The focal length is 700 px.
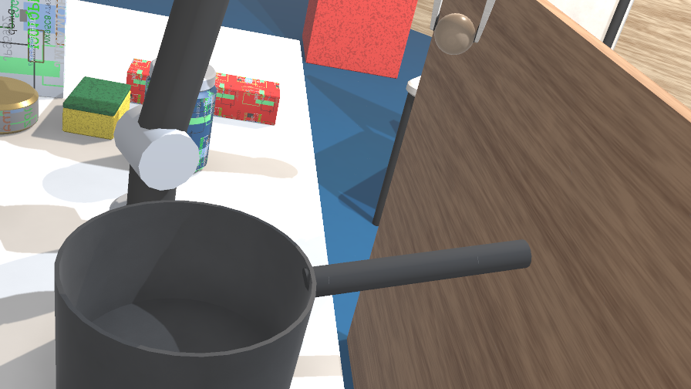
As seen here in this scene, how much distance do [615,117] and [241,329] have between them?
0.40 meters

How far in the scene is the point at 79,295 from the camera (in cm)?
50.3

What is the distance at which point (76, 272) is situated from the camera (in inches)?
19.23

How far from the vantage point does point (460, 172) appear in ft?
3.45

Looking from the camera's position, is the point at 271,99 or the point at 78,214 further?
the point at 271,99

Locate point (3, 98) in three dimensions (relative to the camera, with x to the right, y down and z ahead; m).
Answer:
(-0.366, -0.103, 0.749)

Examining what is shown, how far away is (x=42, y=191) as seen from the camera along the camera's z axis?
2.216 feet

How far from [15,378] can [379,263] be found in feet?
0.86

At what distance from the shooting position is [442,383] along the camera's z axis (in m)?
1.00

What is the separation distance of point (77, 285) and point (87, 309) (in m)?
0.03

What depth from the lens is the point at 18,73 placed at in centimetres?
82.8

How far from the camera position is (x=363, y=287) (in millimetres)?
502

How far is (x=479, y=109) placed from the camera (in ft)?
3.31

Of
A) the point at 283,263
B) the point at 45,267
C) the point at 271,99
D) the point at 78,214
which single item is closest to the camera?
the point at 283,263

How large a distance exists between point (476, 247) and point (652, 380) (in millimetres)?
183

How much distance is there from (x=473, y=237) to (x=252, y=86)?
36.1 centimetres

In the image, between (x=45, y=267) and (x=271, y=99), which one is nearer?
(x=45, y=267)

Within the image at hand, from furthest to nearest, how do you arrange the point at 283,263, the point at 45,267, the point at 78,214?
the point at 78,214, the point at 45,267, the point at 283,263

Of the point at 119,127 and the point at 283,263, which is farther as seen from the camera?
the point at 119,127

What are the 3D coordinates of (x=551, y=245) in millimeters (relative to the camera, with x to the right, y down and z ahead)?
(219, 54, 745)

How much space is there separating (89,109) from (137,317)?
1.046 feet

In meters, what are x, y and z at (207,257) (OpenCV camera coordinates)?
(-0.110, 0.050, 0.561)

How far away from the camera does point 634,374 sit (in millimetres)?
578
